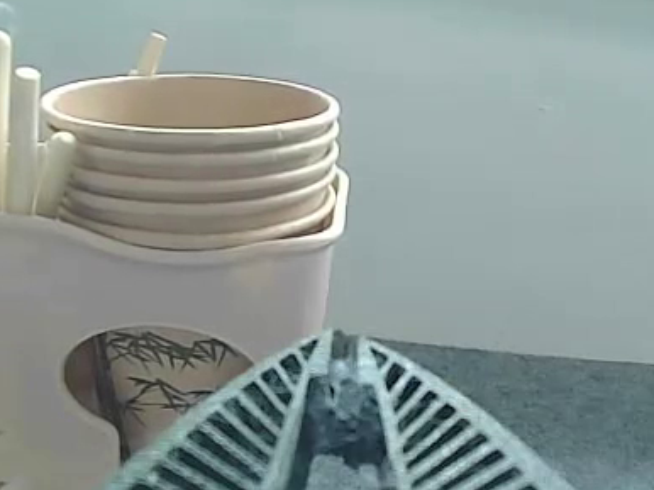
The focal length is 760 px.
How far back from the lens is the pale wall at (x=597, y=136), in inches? About 17.0 in
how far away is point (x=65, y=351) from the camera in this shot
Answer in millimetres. About 190 mm
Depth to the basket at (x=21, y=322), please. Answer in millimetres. About 188 mm
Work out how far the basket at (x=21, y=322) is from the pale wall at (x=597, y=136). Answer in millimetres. About 343 mm
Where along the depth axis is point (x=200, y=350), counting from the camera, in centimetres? About 19.0 cm
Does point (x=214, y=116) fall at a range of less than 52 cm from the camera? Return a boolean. True
